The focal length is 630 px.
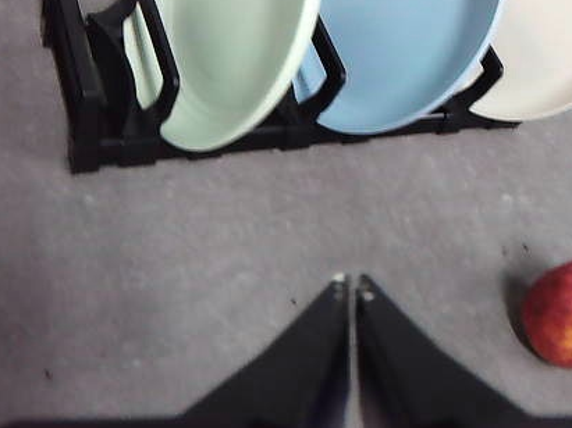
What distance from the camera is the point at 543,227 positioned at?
1.748ft

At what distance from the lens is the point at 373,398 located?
0.104 m

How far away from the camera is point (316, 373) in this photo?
91 mm

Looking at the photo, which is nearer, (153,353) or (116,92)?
(153,353)

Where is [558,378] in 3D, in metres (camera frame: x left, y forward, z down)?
(-0.200, 0.457, 0.121)

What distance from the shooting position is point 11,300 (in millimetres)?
369

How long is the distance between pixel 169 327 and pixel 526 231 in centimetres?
30.9

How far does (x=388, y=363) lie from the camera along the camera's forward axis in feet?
0.304

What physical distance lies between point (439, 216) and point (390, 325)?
409 mm

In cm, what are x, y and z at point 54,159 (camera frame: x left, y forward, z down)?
(14.6, 42.2, -3.6)

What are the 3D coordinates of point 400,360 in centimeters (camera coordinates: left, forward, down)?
(-1.7, 9.3, 2.2)

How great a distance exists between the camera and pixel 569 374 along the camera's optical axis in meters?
0.463

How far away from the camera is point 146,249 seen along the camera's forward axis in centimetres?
40.9

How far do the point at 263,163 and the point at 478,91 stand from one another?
20.0 cm

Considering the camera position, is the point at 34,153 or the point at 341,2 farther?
the point at 341,2

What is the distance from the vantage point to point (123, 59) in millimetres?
440

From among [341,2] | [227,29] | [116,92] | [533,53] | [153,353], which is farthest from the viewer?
[533,53]

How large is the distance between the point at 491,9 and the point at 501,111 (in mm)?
149

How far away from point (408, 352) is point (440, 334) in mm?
363

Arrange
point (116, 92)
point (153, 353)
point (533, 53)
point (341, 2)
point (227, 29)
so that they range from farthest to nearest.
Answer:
point (533, 53) → point (341, 2) → point (116, 92) → point (227, 29) → point (153, 353)

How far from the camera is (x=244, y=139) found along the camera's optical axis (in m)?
0.460

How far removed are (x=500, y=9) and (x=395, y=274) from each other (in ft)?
0.649

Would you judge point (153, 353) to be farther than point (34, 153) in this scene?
No
